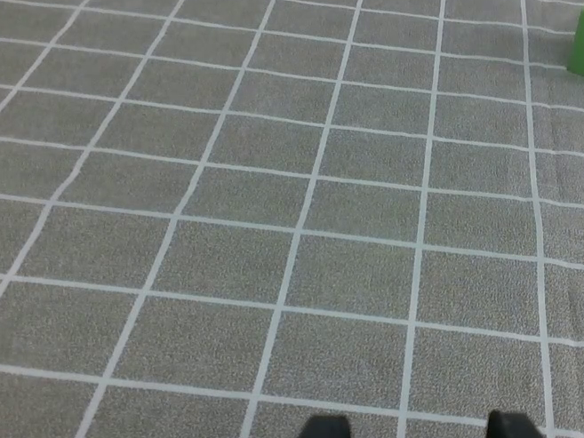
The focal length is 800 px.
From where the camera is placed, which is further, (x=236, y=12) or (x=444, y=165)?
(x=236, y=12)

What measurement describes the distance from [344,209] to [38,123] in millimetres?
143

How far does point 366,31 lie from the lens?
1.476 ft

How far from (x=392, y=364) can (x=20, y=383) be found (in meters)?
0.119

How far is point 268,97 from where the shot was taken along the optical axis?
39.5 cm

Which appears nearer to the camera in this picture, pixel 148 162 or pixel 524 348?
pixel 524 348

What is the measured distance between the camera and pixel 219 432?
0.817 ft

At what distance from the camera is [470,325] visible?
28.1 cm

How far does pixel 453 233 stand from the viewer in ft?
1.051

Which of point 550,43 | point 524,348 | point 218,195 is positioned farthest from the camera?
point 550,43

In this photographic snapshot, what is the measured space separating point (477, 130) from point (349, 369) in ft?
0.523

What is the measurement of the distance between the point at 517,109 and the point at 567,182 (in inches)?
2.35

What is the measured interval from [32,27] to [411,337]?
0.902ft

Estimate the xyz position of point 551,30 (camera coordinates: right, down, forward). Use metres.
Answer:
(0.149, -0.109, 0.456)

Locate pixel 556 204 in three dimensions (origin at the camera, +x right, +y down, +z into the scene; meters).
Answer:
(0.113, -0.006, 0.334)

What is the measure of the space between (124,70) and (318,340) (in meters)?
0.196

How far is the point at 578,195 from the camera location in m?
0.339

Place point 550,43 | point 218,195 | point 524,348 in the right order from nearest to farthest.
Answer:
point 524,348, point 218,195, point 550,43

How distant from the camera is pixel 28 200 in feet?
1.096

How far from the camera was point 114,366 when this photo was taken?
0.269 meters

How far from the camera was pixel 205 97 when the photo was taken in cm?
39.3

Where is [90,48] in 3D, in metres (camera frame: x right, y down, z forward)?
(-0.100, -0.085, 0.425)

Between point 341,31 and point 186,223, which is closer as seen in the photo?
point 186,223
